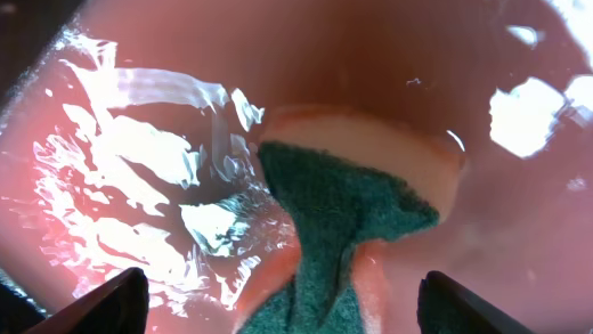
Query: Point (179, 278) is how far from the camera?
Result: 5.9 in
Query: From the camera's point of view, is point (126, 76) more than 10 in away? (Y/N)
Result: N
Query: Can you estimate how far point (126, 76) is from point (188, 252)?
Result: 2.7 in
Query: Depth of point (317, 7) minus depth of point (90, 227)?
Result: -2.1 in
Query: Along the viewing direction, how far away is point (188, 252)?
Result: 5.6 in
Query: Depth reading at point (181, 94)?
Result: 4.4 in
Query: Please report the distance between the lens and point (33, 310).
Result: 6.9 in
